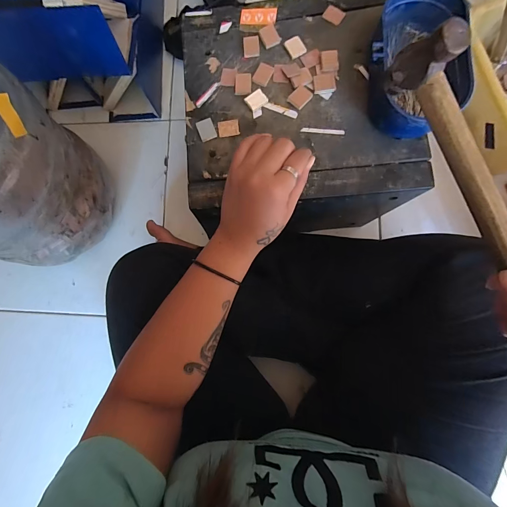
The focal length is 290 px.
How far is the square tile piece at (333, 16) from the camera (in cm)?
36.0
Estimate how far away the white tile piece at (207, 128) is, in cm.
35.7
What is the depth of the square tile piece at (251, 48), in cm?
36.5
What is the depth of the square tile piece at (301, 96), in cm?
34.9
